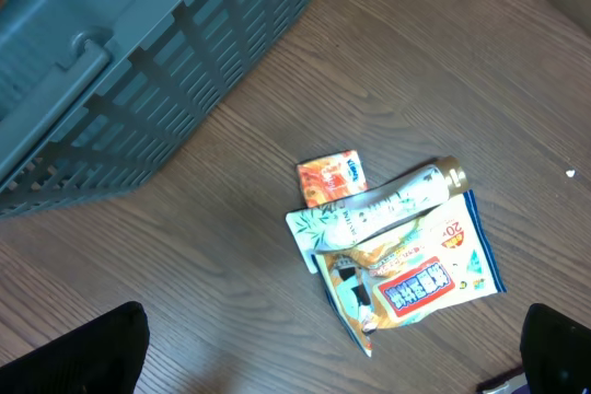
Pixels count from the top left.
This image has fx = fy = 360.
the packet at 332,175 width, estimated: 50 mm
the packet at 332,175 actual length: 73 mm
